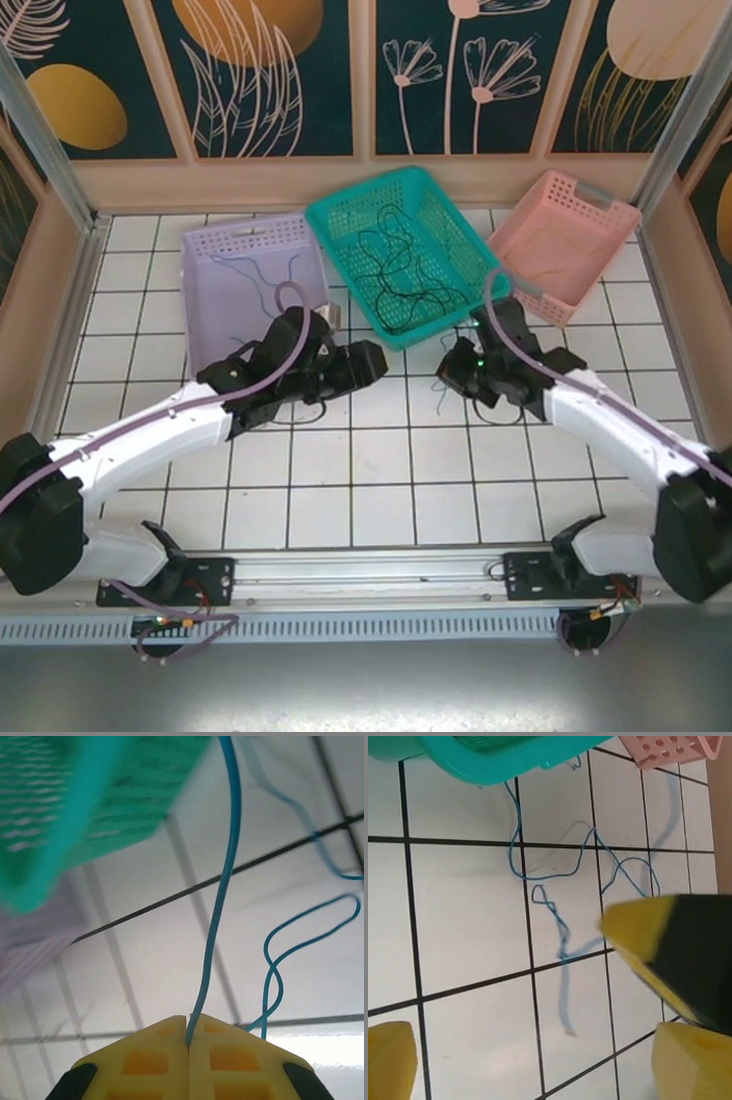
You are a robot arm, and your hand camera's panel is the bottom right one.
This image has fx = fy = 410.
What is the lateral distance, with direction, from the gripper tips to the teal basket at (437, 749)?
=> Left: 3.6 centimetres.
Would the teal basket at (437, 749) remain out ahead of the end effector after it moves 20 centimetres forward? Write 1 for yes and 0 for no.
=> 0
